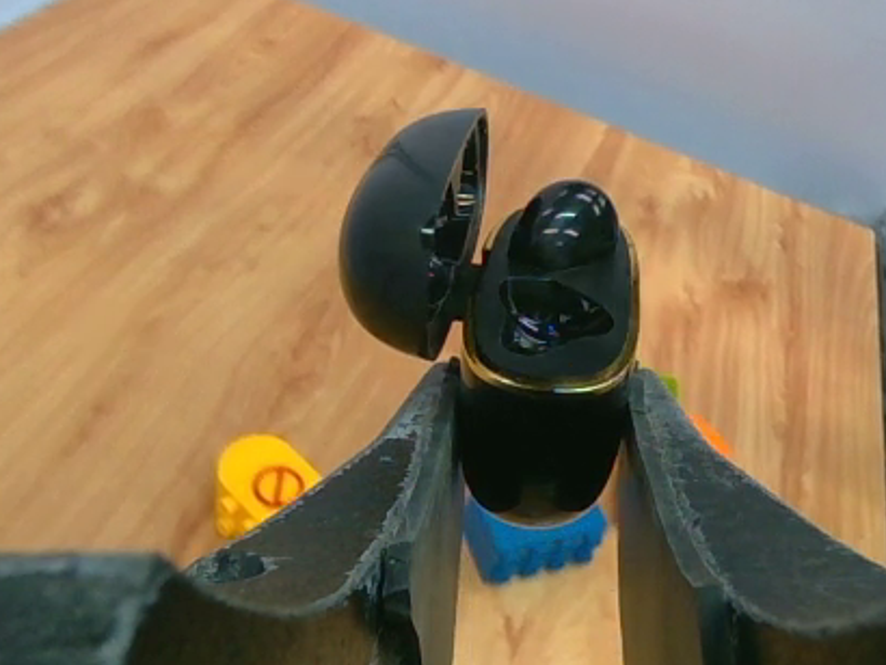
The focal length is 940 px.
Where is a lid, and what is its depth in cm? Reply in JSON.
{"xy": [413, 208], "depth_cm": 11.3}
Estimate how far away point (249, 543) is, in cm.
8.3
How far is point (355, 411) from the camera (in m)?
0.53
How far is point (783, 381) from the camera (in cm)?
65.9
